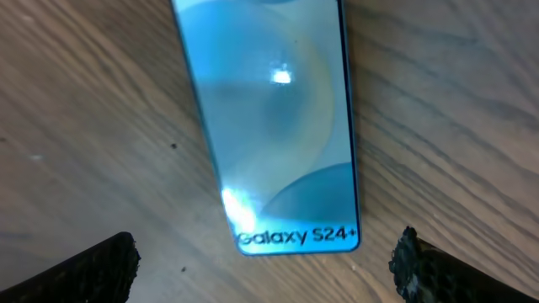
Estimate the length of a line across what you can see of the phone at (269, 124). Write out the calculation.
True size: about 7.4 cm
Edge pixels: (204, 130), (352, 117)
Size in pixels = sqrt((352 - 204)^2 + (130 - 117)^2) = 149 px
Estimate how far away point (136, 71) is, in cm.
14.6
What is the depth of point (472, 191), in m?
0.144
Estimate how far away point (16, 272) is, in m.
0.219
